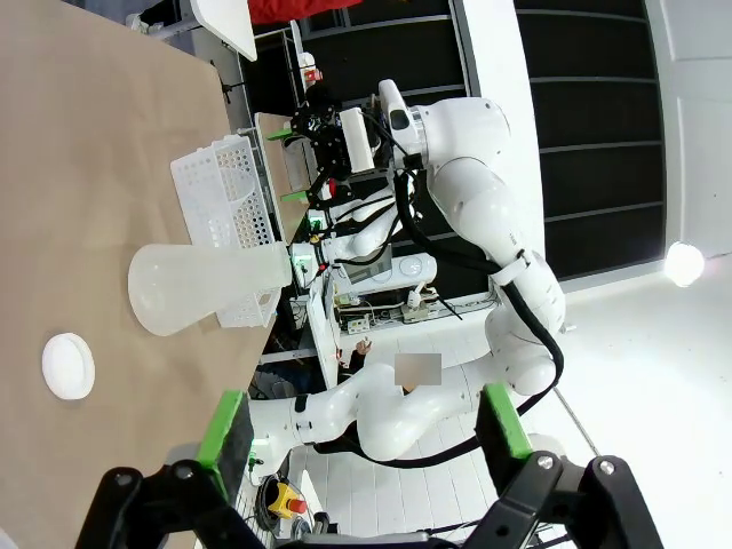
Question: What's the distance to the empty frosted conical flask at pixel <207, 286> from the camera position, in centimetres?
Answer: 39.7 cm

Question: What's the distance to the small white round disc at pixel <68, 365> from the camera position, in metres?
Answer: 0.260 m

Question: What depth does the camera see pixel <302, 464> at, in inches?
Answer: 125.4 in

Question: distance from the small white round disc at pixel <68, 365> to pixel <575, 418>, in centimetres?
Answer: 365.6 cm

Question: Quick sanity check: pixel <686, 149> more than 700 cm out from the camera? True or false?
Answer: false

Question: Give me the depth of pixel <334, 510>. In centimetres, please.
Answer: 276.4 cm

